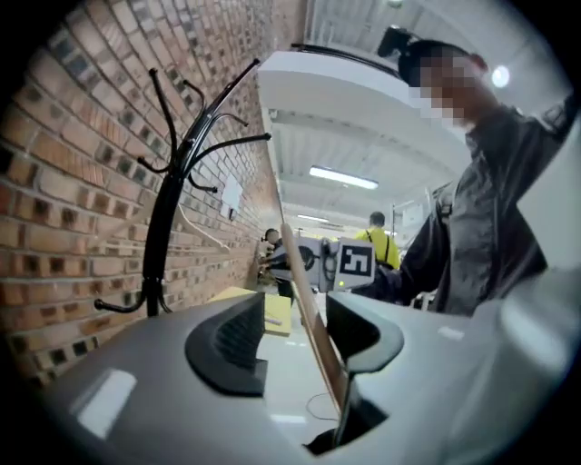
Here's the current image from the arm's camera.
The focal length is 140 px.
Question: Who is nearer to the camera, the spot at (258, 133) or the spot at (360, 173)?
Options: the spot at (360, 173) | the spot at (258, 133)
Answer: the spot at (258, 133)

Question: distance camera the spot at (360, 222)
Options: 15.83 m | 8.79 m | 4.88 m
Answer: 4.88 m

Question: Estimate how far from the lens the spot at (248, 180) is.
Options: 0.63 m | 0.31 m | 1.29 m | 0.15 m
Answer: 1.29 m

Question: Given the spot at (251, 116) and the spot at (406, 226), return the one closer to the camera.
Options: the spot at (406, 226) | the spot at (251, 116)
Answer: the spot at (251, 116)

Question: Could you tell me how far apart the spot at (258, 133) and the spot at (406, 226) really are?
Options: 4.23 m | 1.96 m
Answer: 1.96 m

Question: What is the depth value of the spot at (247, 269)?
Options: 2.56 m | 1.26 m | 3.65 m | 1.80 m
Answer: 1.80 m

